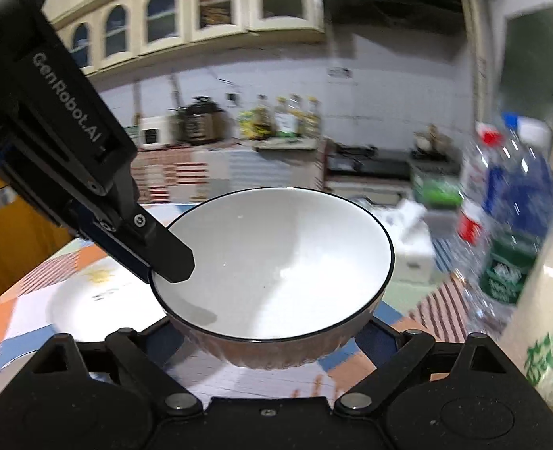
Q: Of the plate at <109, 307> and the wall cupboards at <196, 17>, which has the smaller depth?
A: plate
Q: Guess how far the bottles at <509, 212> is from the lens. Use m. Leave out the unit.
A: 0.206
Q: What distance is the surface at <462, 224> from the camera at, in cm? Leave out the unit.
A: 34.4
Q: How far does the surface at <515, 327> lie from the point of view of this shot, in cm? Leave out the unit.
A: 17.2
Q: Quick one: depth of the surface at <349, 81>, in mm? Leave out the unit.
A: 1507
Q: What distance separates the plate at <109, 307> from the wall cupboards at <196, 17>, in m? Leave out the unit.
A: 1.619
